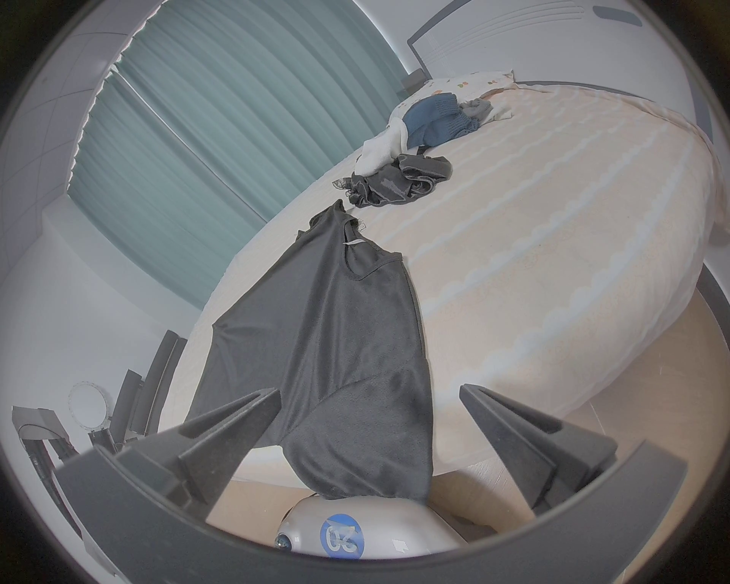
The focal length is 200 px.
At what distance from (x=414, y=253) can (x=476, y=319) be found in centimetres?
12.2

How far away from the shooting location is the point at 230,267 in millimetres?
1245

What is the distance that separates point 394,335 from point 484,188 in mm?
242

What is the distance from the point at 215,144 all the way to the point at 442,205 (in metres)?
1.884

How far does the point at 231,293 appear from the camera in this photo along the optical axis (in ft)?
2.371

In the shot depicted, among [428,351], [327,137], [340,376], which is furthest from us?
[327,137]

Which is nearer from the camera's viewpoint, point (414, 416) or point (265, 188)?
point (414, 416)

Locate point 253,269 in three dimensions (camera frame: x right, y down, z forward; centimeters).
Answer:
(-44.0, -8.9, 71.3)

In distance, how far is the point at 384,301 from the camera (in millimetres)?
219

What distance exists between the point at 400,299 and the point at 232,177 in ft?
6.195

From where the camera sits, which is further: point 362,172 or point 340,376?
point 362,172

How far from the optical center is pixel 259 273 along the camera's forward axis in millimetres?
617

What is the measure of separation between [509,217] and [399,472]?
26.6cm

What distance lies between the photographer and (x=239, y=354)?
36.9 centimetres

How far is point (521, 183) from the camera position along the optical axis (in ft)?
0.649

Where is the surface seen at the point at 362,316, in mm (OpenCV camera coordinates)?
(-2, 28, 227)

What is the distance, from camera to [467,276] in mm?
179

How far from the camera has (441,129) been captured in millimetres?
382

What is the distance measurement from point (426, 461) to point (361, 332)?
0.451ft

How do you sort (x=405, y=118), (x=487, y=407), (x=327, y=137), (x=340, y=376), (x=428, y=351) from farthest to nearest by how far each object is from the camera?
(x=327, y=137)
(x=405, y=118)
(x=340, y=376)
(x=428, y=351)
(x=487, y=407)

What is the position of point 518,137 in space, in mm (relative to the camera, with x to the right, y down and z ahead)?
(297, -298, 256)

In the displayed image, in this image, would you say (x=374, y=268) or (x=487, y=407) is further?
(x=374, y=268)

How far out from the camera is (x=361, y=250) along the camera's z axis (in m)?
0.297
